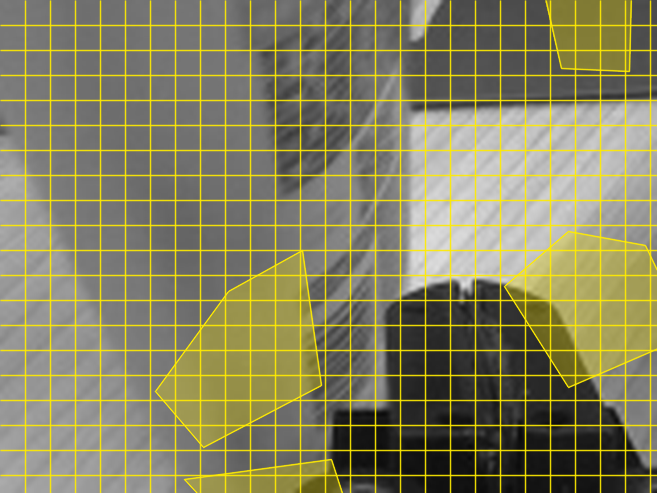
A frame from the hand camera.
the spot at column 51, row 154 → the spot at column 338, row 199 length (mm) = 30
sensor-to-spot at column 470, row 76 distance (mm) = 213
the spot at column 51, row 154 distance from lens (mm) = 88
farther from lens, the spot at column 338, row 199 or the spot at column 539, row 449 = spot at column 338, row 199
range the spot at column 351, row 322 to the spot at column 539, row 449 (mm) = 30
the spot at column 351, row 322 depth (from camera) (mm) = 99
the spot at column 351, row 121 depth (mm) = 93
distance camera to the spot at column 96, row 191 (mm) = 89
